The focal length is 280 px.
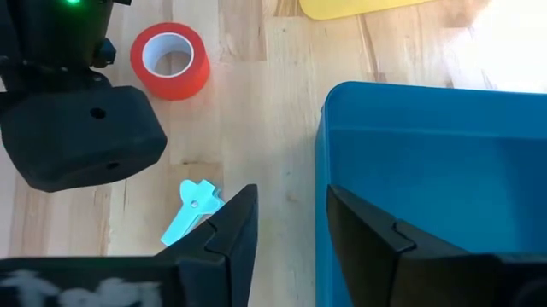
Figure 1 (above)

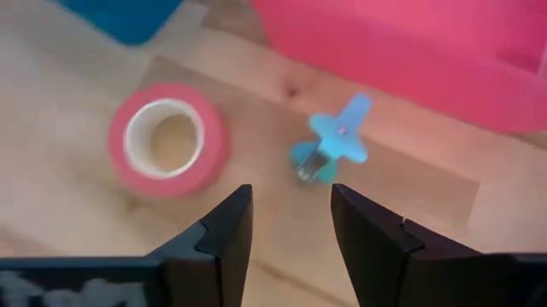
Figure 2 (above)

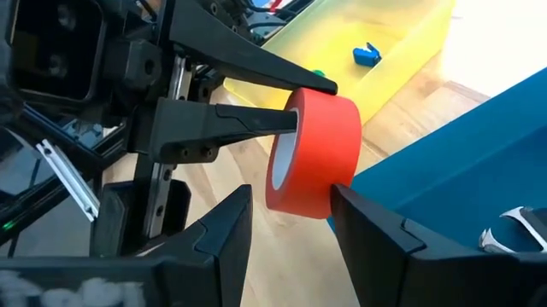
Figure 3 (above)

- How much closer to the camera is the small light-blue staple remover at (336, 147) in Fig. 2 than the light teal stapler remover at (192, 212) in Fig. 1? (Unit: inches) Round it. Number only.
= 3
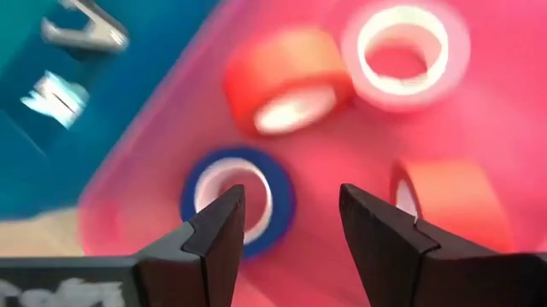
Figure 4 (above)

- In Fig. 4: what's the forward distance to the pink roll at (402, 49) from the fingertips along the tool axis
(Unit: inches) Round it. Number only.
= 3
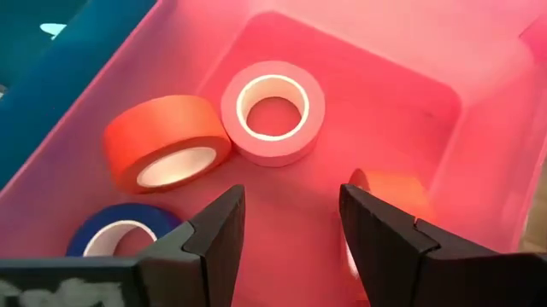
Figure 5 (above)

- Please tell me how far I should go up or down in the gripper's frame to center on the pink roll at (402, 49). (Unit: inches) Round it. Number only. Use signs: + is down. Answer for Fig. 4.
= -2
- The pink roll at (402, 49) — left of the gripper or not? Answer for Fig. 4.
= no
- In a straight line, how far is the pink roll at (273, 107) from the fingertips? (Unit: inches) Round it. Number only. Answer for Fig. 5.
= 4
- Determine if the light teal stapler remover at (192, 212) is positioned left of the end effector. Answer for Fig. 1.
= yes
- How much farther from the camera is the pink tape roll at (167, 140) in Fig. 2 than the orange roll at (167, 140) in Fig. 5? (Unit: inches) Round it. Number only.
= 2
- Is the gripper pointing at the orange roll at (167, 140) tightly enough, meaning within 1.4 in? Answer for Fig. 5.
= no
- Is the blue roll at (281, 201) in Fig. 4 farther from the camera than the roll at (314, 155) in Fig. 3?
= yes
